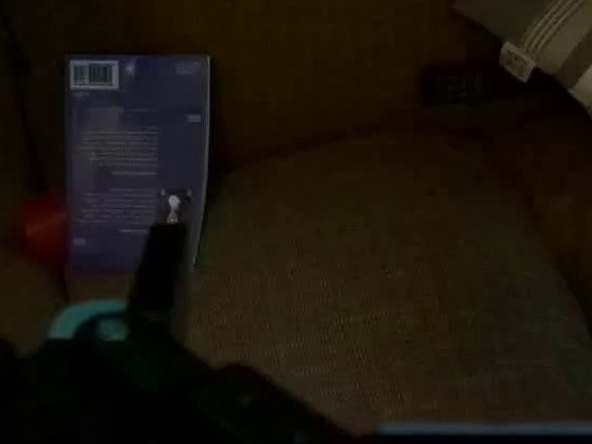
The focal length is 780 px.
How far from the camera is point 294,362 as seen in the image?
2.377 feet

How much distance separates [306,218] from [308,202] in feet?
0.080

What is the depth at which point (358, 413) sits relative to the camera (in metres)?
0.682

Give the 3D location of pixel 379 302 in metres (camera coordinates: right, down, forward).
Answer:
(0.078, 0.076, 0.760)

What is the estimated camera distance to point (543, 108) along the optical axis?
3.205 ft

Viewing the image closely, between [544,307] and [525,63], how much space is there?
0.905 feet

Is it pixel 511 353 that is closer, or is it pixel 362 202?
pixel 511 353

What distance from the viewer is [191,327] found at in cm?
76.8

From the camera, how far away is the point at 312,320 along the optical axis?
753mm

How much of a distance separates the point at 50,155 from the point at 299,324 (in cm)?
34.7

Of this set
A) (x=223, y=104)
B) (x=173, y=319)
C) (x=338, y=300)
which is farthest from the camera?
(x=223, y=104)

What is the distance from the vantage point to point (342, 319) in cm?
75.1

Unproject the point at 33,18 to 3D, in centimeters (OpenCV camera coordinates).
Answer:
(-27.1, -21.0, 78.3)

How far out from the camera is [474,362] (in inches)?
27.74

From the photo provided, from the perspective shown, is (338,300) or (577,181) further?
(577,181)

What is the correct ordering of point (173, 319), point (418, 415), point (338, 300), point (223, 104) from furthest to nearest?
point (223, 104) → point (338, 300) → point (418, 415) → point (173, 319)

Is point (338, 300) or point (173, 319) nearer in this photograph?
point (173, 319)

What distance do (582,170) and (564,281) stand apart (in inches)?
5.69

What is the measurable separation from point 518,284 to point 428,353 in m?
0.129

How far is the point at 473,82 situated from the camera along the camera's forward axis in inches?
36.81

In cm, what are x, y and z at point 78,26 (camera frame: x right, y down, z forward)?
(-22.8, -20.5, 79.7)

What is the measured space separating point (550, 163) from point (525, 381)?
0.317 metres

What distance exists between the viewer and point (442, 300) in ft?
2.479
